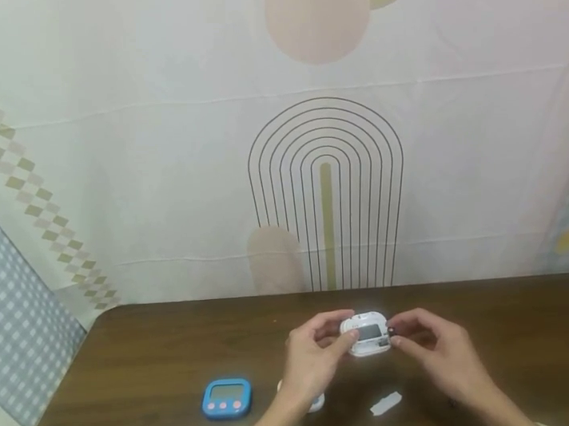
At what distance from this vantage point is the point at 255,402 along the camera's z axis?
1.831 feet

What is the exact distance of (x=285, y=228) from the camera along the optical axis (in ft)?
2.18

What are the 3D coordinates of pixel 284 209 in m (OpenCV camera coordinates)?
(0.001, -0.006, 0.643)

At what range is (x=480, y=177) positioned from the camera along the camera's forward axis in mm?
600

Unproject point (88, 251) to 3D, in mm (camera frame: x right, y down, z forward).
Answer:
(-324, 72, 656)

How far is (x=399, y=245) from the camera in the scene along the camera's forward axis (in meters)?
0.69

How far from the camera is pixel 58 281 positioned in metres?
0.68

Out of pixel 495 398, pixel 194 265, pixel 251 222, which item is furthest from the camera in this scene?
pixel 194 265

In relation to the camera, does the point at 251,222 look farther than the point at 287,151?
Yes

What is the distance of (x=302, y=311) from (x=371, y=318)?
25.2 cm

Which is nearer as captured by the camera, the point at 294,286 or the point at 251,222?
the point at 251,222

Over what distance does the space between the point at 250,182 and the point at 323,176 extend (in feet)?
0.38

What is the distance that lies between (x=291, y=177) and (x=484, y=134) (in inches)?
11.88

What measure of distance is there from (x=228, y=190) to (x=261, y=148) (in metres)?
0.10

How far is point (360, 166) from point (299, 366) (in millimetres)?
341

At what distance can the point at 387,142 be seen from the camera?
1.872 ft

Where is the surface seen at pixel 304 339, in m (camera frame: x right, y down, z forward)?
(0.025, 0.176, 0.469)

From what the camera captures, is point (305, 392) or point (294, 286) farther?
point (294, 286)

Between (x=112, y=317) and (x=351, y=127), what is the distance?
59.5cm

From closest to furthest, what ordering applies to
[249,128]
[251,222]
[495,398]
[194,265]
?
[495,398] → [249,128] → [251,222] → [194,265]

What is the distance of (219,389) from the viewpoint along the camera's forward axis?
1.863 feet

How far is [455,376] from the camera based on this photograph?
1.306 ft

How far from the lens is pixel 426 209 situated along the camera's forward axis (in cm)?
63.6
